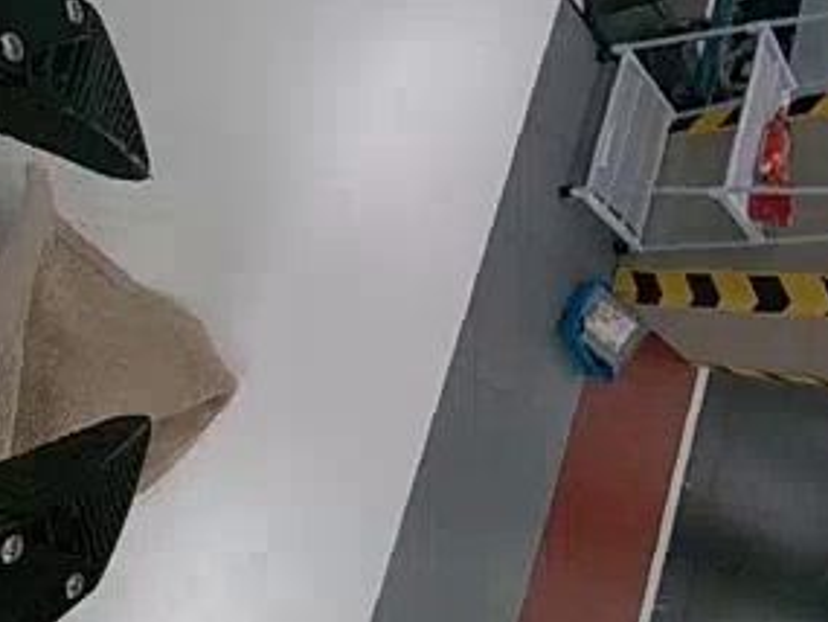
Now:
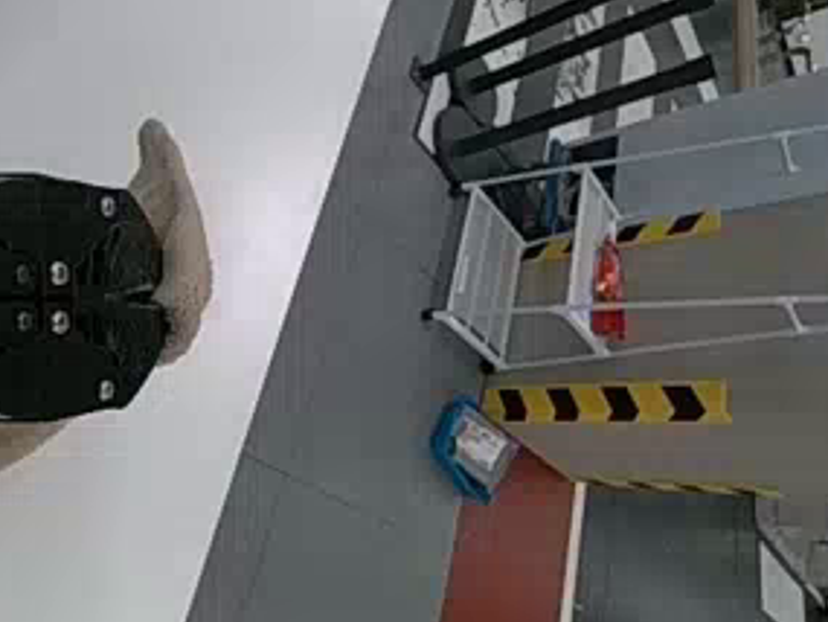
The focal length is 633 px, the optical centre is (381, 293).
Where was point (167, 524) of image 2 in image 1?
[392, 412]
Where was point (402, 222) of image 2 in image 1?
[545, 90]
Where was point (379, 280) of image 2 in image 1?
[517, 154]
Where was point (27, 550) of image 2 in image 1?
[286, 431]
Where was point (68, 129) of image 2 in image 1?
[306, 17]
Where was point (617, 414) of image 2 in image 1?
[763, 304]
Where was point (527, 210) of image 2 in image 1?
[679, 75]
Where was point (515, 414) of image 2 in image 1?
[648, 297]
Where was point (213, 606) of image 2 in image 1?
hidden
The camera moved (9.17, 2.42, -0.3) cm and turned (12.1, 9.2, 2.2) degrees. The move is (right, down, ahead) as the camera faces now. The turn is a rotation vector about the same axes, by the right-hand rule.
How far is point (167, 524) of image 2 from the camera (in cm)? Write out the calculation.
In image 1: (392, 412)
Lens distortion: small
Corrected for the turn = (392, 412) rotated by (-12.1, -9.2, -2.2) degrees = (294, 562)
Shift in x = 294 - 167 = 127 px
Pixels from centre = 294 - 381 = -87 px
Depth = (focal length * move right - pixels from centre * move ahead) / shift = (633 * 9.17 - (-87) * (-0.3)) / 127 = (5804.61 - 26.1) / 127 = 5778.51 / 127 = 45.5 cm
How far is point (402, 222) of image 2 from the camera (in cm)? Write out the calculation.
In image 1: (545, 90)
Lens distortion: small
Corrected for the turn = (545, 90) rotated by (-12.1, -9.2, -2.2) degrees = (430, 230)
Shift in x = 430 - 402 = 28 px
Pixels from centre = 430 - 381 = 49 px
Depth = (focal length * move right - pixels from centre * move ahead) / shift = (633 * 9.17 - 49 * (-0.3)) / 28 = (5804.61 - (-14.7)) / 28 = 5819.31 / 28 = 207.8 cm
